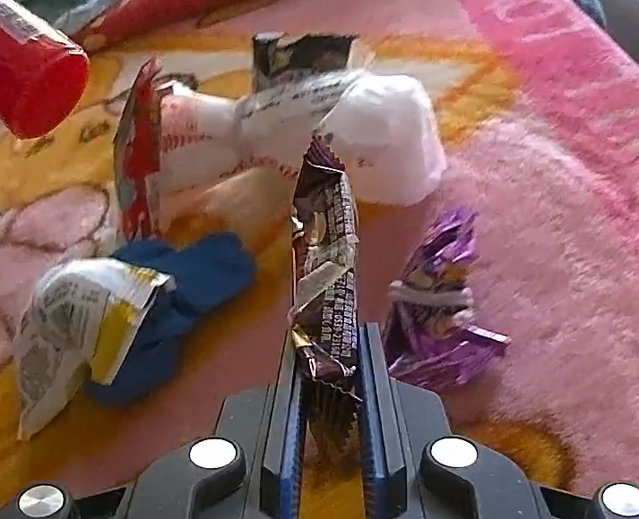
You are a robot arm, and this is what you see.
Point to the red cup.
(16, 62)
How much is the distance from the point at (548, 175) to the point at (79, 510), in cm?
22.9 cm
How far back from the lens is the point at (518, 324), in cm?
19.2 cm
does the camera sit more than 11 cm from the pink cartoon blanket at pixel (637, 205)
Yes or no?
Yes
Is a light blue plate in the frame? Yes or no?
No
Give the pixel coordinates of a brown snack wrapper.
(324, 266)
